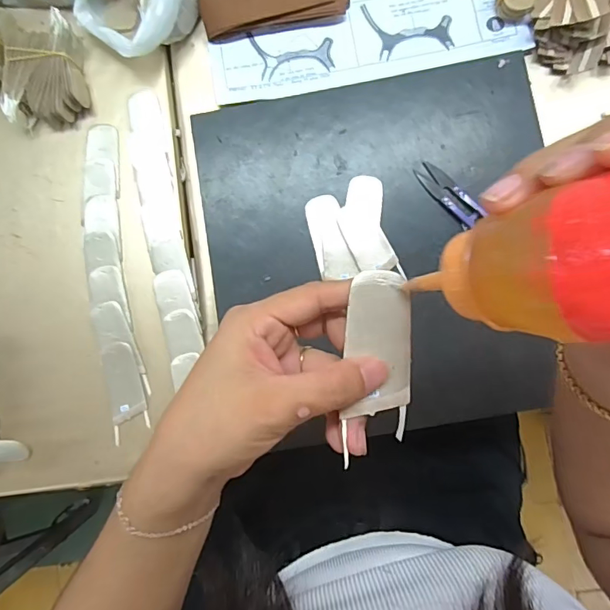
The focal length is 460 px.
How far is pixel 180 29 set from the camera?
0.411m

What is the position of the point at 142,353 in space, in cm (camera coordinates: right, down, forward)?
(-14.6, 4.3, 41.0)

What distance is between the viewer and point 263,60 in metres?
0.426

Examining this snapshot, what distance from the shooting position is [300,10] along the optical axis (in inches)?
15.89

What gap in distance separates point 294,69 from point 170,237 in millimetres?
197

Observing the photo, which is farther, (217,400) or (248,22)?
(248,22)

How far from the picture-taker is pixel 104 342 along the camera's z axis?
408mm

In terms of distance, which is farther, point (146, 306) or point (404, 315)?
point (146, 306)

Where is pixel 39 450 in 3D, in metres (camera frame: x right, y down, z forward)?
(-0.240, 0.130, 0.415)

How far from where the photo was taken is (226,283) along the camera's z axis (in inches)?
15.74

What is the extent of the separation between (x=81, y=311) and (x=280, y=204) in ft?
0.662

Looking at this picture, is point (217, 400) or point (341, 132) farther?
point (341, 132)

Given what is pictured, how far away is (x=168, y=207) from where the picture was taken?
0.421 m

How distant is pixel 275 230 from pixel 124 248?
14.1cm

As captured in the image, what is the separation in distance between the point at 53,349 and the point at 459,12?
0.486 m

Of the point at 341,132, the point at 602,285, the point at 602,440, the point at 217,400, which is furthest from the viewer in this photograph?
the point at 341,132

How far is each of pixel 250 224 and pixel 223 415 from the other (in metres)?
0.230

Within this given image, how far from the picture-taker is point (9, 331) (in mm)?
412

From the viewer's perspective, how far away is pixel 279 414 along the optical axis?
8.01 inches

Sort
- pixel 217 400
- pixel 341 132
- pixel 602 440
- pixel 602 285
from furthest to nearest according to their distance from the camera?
pixel 341 132, pixel 602 440, pixel 217 400, pixel 602 285

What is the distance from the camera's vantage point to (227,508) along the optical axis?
44.4 cm

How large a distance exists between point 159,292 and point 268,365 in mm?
228

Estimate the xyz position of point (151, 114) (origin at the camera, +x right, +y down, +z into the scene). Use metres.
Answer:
(-0.148, -0.183, 0.427)
